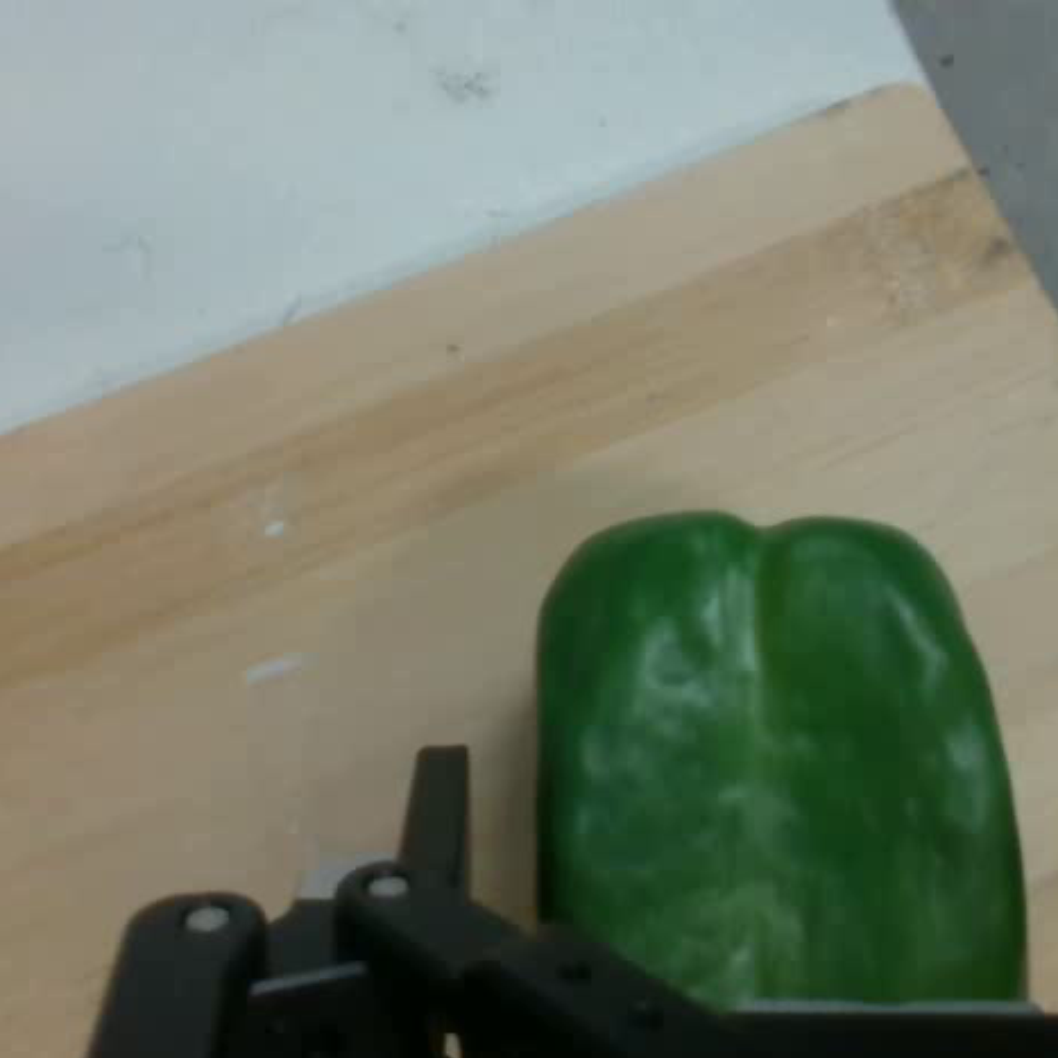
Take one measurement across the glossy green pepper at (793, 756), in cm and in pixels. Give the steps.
True size ≈ 5.8 cm
Edges: (541, 765), (1002, 750)
Size in the image = √((1002 - 541)² + (765 - 750)²) = 461 px
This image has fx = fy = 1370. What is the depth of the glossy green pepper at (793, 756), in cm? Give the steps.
Distance from the camera = focal length · true size / size in the image = 1370 · 5.8 / 461 = 17.2 cm
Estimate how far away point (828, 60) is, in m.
0.273
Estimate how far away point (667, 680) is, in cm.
17.4
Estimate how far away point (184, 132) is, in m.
0.272
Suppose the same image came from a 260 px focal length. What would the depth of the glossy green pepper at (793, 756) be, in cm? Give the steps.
Distance from the camera = focal length · true size / size in the image = 260 · 5.8 / 461 = 3.3 cm
